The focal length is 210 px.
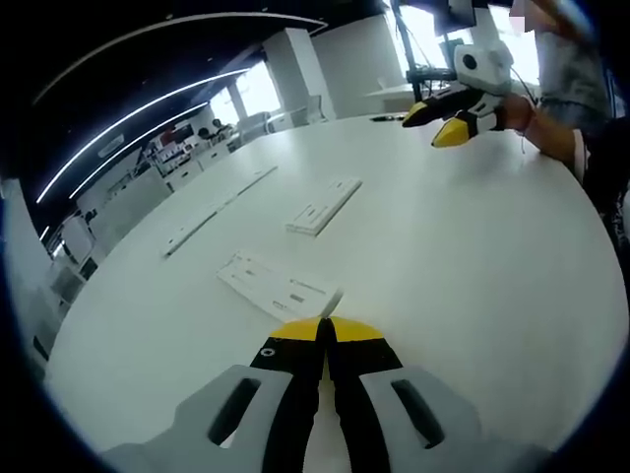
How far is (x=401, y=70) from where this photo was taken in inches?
115.81

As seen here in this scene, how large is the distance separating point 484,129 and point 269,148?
0.66 m

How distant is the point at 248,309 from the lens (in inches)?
6.32

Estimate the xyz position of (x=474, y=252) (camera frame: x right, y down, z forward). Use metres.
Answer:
(0.123, 0.018, 0.135)

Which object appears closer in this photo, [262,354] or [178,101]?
[262,354]

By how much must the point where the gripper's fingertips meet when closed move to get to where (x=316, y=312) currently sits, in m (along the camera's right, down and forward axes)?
(-0.002, 0.009, 0.018)

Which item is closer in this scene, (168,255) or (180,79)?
(168,255)

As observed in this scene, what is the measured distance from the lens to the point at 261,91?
13.564 feet

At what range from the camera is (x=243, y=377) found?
0.06 m

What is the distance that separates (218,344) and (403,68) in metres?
4.54

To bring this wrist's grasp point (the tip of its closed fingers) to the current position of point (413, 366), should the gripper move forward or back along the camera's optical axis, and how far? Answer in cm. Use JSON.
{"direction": "back", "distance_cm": 3.2}

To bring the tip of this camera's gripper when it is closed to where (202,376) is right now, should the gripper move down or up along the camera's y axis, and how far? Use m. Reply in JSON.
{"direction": "down", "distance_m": 0.065}

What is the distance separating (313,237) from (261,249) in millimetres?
61

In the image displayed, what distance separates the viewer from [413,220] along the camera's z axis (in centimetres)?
18.8

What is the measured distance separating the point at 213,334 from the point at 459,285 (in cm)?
20.1

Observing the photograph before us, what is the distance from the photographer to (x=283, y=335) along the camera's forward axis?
0.09 meters

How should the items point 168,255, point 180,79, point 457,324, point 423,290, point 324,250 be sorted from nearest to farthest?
point 457,324, point 423,290, point 324,250, point 168,255, point 180,79

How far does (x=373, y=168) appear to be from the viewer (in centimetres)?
30.4

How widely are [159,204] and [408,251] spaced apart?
98.3 centimetres

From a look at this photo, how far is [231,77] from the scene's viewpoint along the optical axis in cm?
393.7

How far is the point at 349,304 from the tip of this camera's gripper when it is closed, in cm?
2.7

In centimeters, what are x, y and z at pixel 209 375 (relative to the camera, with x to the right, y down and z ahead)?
(-8.8, 11.3, 11.4)

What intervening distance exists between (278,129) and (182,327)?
3128 mm

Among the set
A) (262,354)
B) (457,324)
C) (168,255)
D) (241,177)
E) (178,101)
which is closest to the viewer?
(262,354)

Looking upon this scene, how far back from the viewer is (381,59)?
2.96 m

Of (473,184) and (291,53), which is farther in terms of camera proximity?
(291,53)

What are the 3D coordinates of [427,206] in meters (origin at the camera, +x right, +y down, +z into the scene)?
(0.109, -0.025, 0.198)
